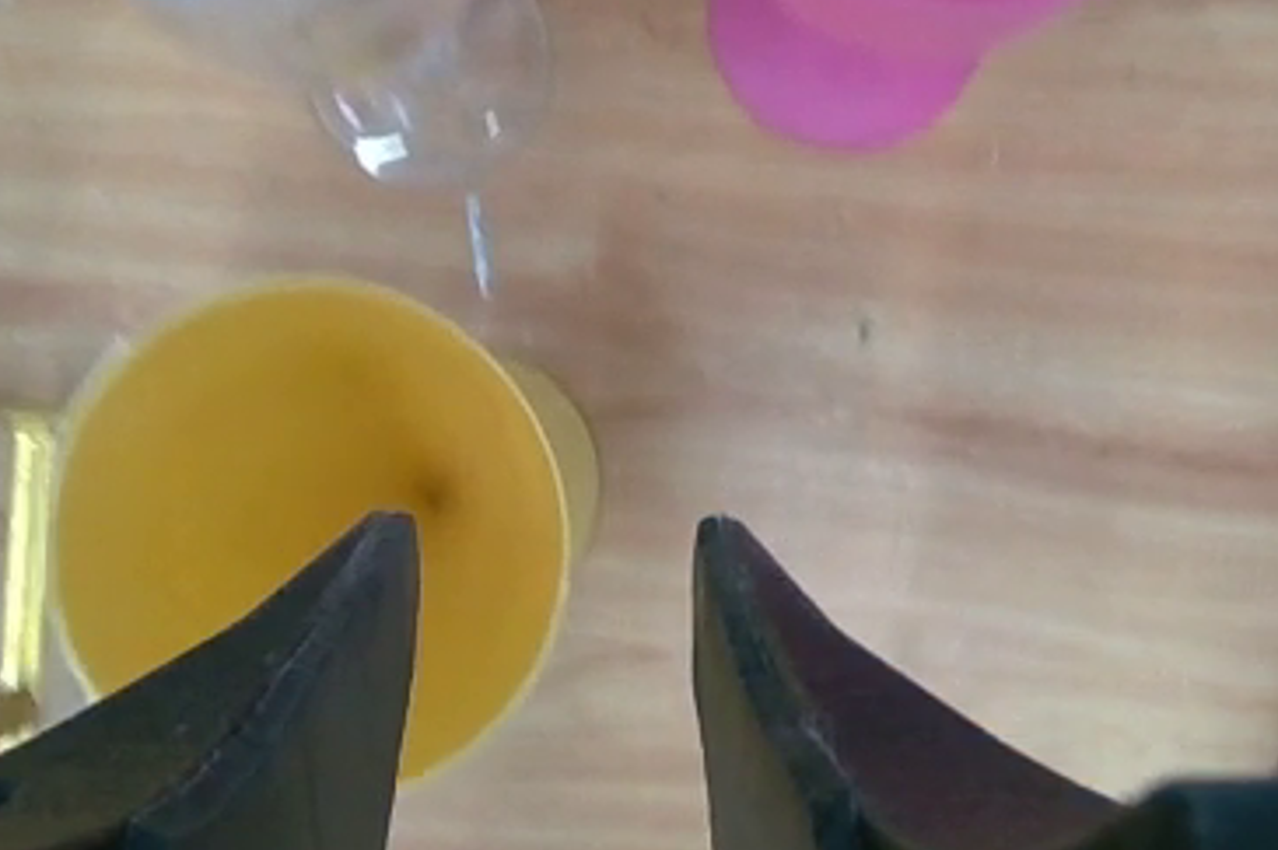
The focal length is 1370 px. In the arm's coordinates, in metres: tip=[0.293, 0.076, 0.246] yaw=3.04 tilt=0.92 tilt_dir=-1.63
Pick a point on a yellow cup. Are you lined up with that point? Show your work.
Yellow cup: pixel (320, 369)
Spot straight below the gripper: (586, 526)
Offset right in the image ~ -0.050 m
Offset up in the image ~ 0.026 m
Image right, in the arm's axes = (cos(yaw), sin(yaw)) = (cos(3.04), sin(3.04)) = (-0.995, 0.101)
Image up, in the arm's axes = (-sin(yaw), cos(yaw)) = (-0.101, -0.995)
Move = offset right * image right + offset up * image up = -0.050 * (-0.995, 0.101) + 0.026 * (-0.101, -0.995) = (0.047, -0.031) m
Target = tip + move = (0.293, 0.076) + (0.047, -0.031) = (0.340, 0.045) m
Distance to move = sqrt(0.047**2 + (-0.031)**2) = 0.056 m
Lined up (within 0.02 m)? 0.056 >= 0.02, so no
